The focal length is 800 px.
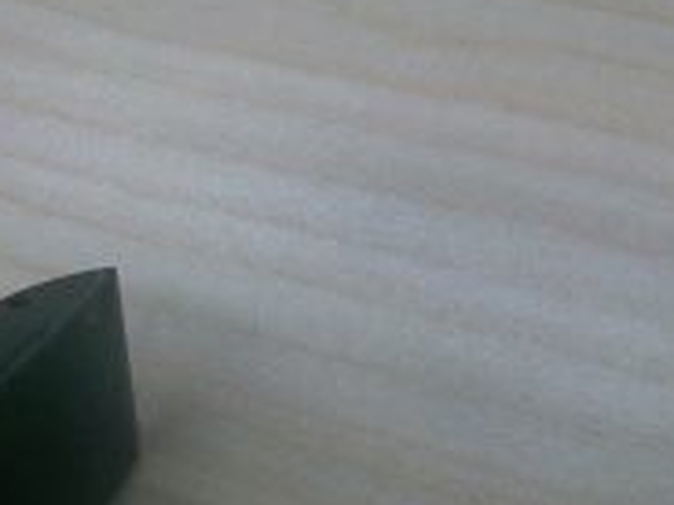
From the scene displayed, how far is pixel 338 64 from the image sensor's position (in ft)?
0.409

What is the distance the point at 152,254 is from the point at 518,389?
53 millimetres

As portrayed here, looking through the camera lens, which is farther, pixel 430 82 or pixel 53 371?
pixel 430 82

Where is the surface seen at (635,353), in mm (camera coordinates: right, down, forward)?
(39, 13, 99)

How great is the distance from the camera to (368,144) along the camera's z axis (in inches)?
4.62

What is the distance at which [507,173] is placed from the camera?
0.370 ft

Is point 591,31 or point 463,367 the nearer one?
point 463,367

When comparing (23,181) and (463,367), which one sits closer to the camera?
(463,367)

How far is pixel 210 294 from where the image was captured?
0.360ft

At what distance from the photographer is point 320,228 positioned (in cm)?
11.2

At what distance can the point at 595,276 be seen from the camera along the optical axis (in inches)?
4.10

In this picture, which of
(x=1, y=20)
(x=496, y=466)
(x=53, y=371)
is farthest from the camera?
(x=1, y=20)

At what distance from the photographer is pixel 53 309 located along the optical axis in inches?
2.96

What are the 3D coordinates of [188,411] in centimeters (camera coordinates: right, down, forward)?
(-1.8, 2.0, 10.3)

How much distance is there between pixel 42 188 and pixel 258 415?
4.8 cm

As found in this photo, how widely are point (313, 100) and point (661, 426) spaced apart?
0.223 ft

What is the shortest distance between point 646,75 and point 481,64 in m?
0.025

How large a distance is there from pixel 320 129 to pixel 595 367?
53 millimetres

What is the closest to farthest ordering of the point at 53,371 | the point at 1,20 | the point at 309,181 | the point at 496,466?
the point at 53,371 < the point at 496,466 < the point at 309,181 < the point at 1,20

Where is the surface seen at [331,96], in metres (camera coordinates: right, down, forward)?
(0.000, -0.024, 0.122)

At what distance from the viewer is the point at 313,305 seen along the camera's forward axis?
107 mm

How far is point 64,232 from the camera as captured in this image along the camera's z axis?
117 millimetres

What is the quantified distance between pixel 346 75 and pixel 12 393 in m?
0.074
